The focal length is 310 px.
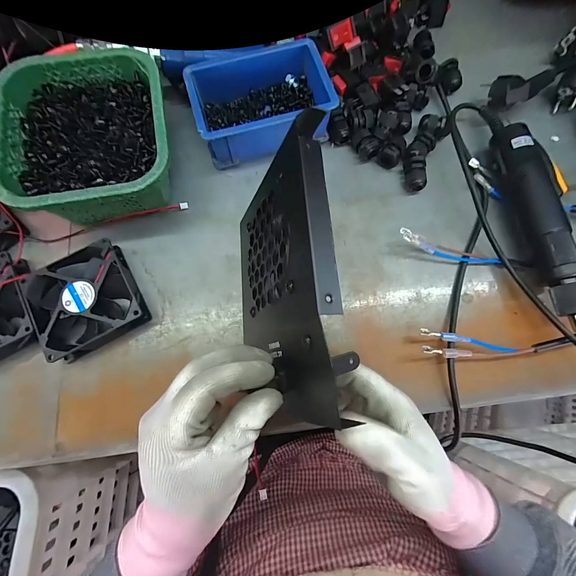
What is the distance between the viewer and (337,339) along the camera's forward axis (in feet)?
1.018

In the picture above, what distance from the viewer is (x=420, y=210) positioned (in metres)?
0.356

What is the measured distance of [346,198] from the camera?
13.97 inches

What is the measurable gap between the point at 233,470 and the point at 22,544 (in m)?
0.330

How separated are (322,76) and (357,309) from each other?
0.252 m

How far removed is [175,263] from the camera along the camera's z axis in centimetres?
33.7

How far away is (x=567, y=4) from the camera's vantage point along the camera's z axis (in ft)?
1.457

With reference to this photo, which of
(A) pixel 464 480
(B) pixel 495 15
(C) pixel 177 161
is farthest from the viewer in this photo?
(B) pixel 495 15

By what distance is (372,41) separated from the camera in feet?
1.273

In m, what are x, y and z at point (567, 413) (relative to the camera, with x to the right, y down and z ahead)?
(0.904, 0.405, 1.008)

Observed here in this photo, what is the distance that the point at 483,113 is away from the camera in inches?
14.45

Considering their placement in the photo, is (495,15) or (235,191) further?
(495,15)

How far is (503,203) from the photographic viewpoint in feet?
1.116

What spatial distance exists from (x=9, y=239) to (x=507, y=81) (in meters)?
0.576

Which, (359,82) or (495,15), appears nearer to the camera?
(359,82)

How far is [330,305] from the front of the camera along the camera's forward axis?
17.1 centimetres

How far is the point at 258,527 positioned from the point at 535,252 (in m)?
0.383

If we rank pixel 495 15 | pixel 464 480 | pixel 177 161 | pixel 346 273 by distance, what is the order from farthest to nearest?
pixel 495 15 > pixel 177 161 > pixel 346 273 > pixel 464 480

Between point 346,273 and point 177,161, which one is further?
point 177,161

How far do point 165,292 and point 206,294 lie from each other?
4.3 centimetres

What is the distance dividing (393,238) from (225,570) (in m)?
0.352

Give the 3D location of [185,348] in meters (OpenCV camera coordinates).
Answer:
(-0.103, 0.061, 0.312)

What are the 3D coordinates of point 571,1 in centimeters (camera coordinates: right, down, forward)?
(40.2, -40.6, 44.2)
